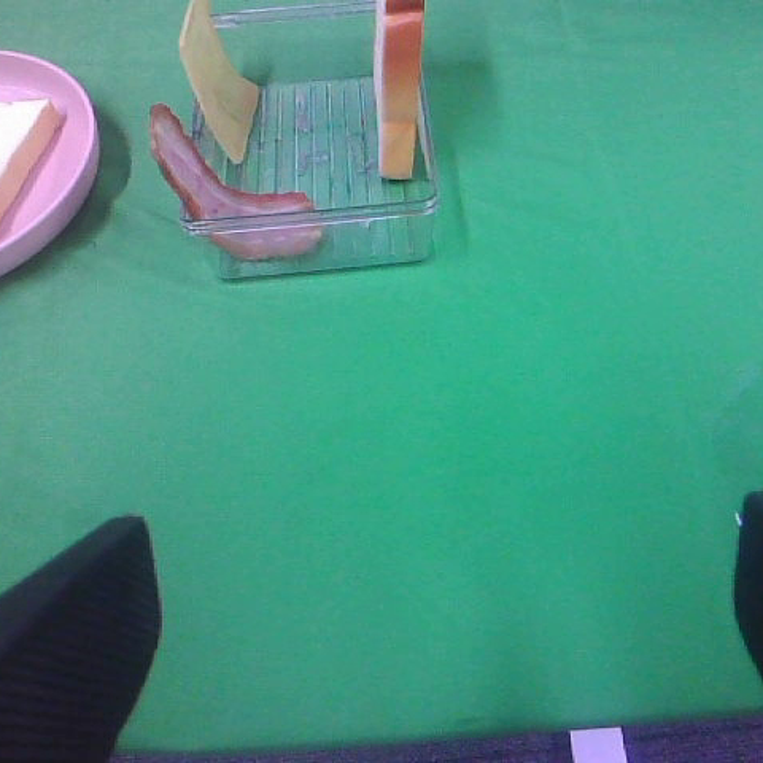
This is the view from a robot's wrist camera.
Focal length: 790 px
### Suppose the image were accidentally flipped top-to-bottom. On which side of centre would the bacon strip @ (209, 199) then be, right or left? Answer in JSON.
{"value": "left"}

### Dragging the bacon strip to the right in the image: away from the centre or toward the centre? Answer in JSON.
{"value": "toward the centre"}

